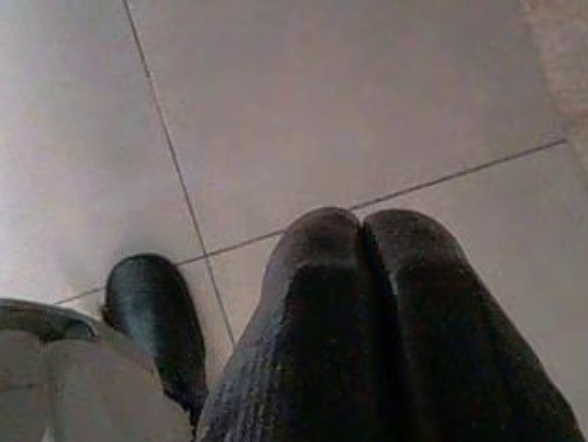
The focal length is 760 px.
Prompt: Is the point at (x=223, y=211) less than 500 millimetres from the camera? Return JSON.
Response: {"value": false}

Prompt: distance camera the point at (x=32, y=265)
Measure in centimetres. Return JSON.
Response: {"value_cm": 65.8}

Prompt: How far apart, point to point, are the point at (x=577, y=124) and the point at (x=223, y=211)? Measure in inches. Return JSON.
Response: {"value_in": 12.9}

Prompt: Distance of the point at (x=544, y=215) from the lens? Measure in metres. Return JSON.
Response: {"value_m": 0.674}

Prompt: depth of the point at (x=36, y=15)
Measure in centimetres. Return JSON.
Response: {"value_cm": 65.4}

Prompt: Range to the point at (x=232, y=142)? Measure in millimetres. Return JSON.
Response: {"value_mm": 659}

